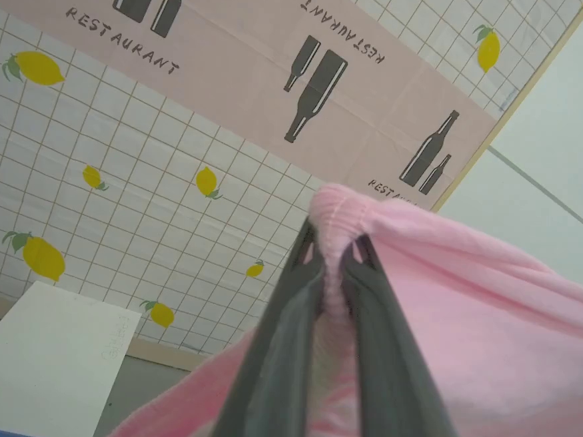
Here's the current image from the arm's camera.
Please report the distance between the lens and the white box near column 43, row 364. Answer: The depth is 57.6 centimetres.
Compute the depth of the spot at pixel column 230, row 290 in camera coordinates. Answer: It's 76.5 centimetres away.
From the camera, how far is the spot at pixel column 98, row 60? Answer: It's roughly 54.8 centimetres from the lens.
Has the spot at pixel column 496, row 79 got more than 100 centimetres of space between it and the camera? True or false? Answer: False
